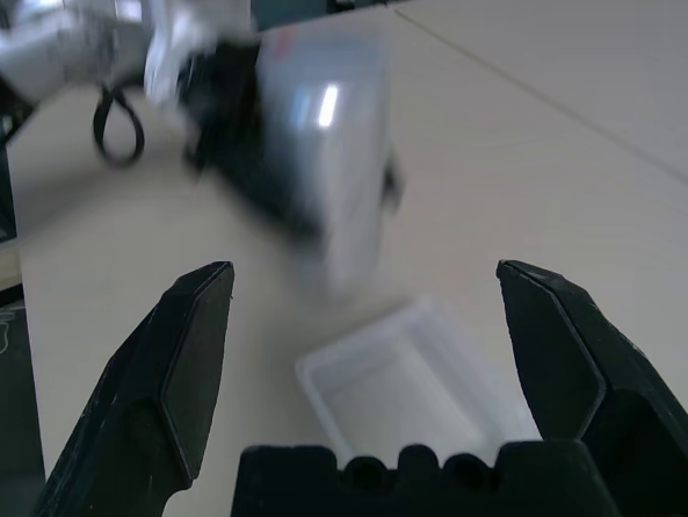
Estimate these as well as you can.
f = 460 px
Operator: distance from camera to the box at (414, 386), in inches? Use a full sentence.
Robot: Measured from the camera, the box at (414, 386) is 12.3in away.
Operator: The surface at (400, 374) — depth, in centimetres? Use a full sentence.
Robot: The depth of the surface at (400, 374) is 31.9cm.
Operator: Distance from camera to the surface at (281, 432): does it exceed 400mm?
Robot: No
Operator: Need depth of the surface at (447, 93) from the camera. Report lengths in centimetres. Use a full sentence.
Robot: The distance between the lens and the surface at (447, 93) is 59.6cm.
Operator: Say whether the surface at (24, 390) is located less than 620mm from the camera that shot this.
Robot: No
